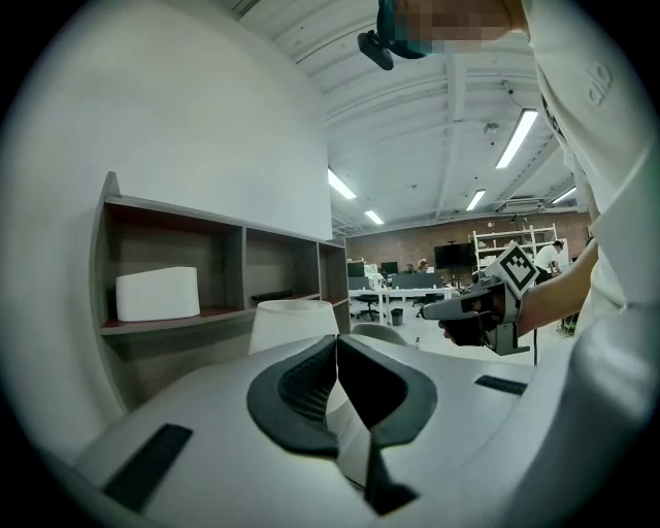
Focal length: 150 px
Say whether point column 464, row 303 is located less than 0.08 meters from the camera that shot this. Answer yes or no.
No.

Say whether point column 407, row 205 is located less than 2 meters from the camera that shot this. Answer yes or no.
No.

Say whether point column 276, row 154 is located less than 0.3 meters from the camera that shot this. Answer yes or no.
No.

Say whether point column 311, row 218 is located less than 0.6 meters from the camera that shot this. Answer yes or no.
No.

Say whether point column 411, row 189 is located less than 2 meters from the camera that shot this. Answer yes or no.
No.

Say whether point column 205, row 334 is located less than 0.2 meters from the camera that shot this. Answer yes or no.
No.

